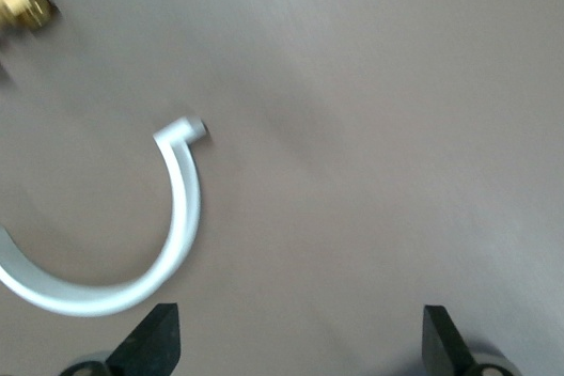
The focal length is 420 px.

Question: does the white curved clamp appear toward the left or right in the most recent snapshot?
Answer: Left.

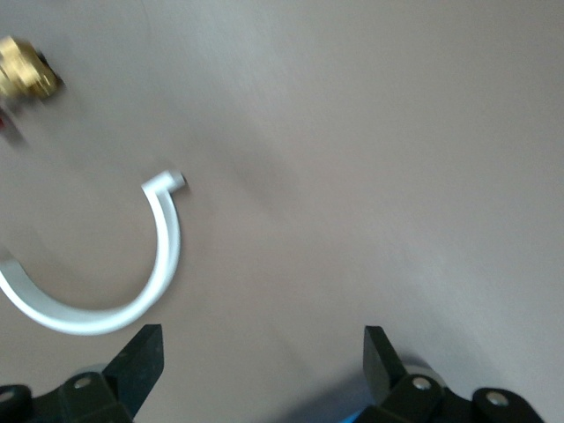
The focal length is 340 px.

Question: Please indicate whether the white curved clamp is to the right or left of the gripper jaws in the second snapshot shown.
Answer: Left.

